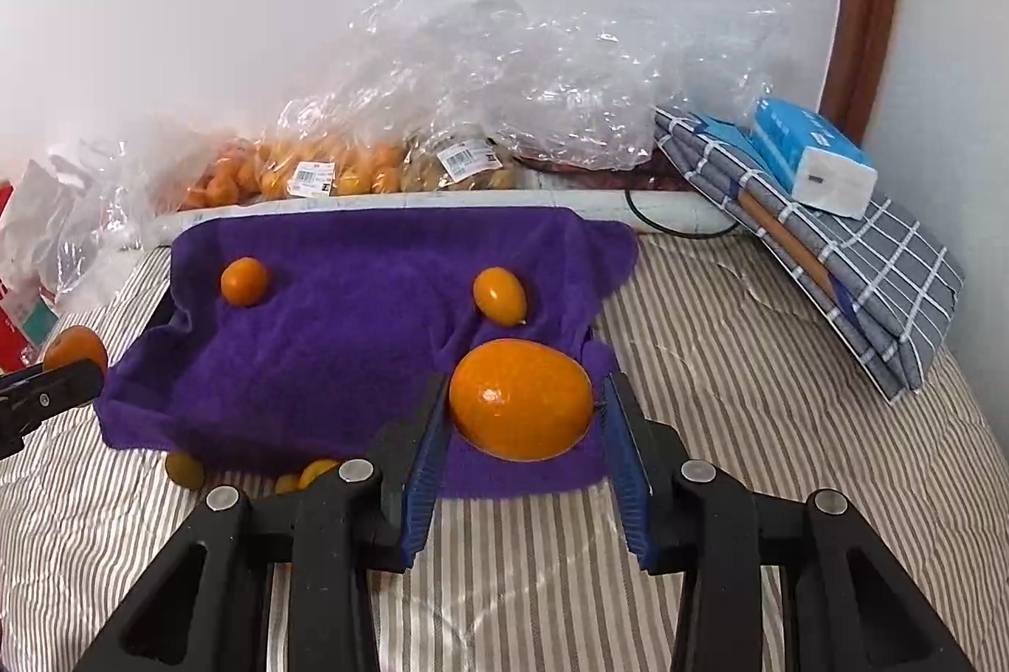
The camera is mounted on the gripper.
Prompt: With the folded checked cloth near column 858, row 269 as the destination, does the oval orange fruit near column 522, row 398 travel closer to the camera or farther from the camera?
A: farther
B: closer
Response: A: farther

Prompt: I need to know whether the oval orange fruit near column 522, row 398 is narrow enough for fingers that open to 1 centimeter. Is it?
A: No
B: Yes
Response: A: No

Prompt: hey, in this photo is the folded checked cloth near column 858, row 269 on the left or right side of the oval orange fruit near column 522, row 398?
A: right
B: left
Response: A: right

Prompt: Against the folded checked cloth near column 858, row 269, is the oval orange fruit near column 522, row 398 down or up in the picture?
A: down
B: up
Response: A: down

